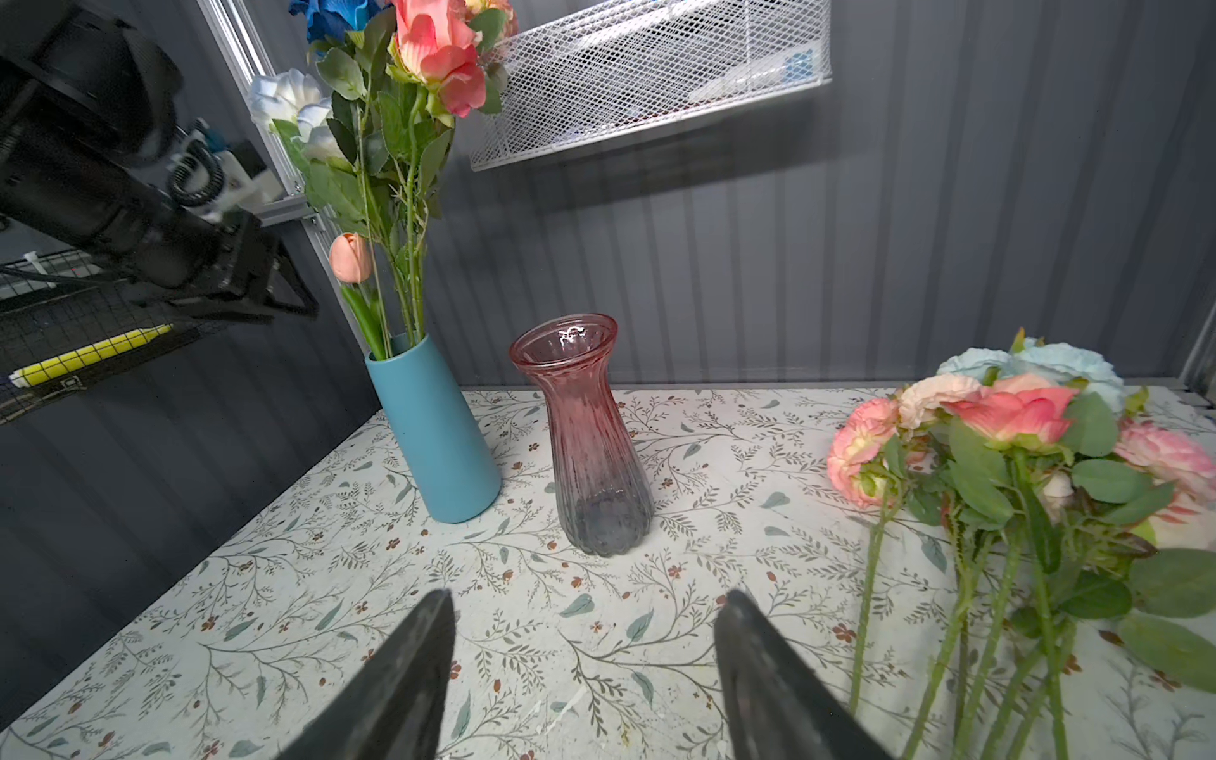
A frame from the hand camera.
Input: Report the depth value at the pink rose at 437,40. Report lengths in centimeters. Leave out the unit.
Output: 31.3
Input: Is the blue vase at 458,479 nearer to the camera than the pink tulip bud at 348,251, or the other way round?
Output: pink tulip bud
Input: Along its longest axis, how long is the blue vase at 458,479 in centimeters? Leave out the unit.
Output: 22.0
